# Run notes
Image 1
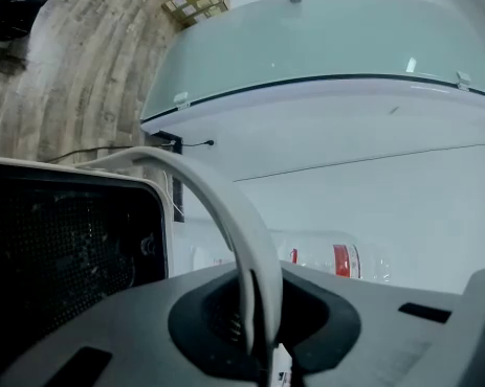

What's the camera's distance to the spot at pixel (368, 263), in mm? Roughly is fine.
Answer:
Approx. 485 millimeters
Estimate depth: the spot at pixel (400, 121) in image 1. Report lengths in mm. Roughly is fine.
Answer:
Approx. 535 millimeters
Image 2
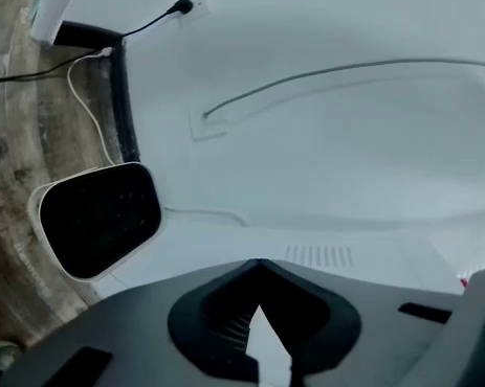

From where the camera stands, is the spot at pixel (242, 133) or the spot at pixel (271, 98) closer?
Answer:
The spot at pixel (271, 98)
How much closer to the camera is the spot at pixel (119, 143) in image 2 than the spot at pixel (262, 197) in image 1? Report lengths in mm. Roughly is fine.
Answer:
417 millimeters
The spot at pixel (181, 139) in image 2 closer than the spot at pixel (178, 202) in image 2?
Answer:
Yes
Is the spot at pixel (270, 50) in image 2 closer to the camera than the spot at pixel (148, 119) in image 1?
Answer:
Yes
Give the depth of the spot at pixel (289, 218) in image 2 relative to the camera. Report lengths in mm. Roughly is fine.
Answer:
Approx. 327 millimeters
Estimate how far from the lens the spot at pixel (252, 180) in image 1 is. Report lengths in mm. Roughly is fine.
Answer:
Approx. 878 millimeters
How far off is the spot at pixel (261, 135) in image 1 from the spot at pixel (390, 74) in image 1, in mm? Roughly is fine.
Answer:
Approx. 669 millimeters
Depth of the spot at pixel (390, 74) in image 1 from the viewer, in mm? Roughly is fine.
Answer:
Approx. 342 millimeters
